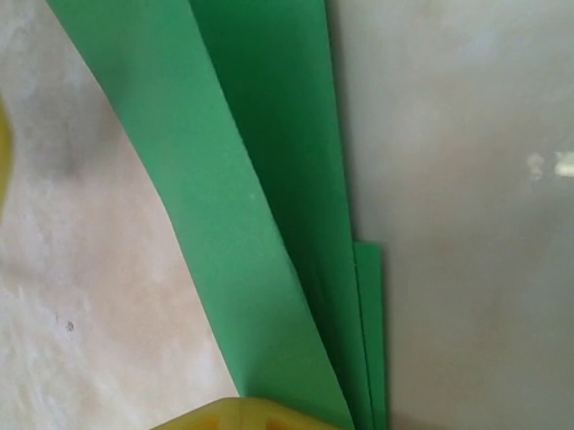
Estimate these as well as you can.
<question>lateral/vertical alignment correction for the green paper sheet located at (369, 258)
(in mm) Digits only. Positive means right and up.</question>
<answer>18, 36</answer>
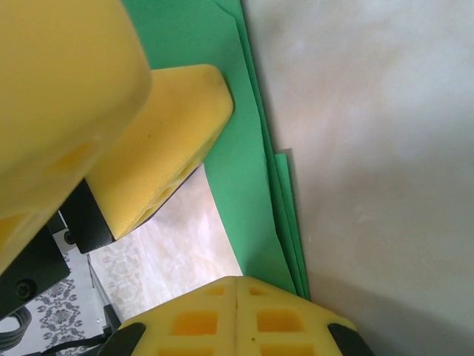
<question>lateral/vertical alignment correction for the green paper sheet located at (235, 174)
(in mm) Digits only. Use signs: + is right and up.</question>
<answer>-1, 32</answer>
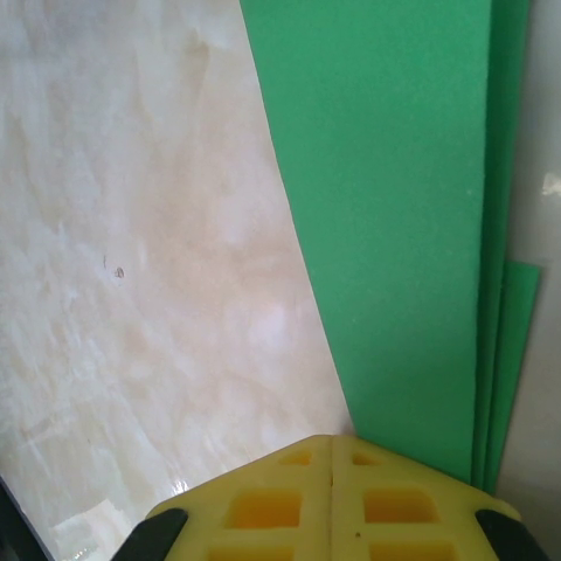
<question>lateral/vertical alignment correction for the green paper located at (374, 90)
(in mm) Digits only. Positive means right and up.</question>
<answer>6, 69</answer>
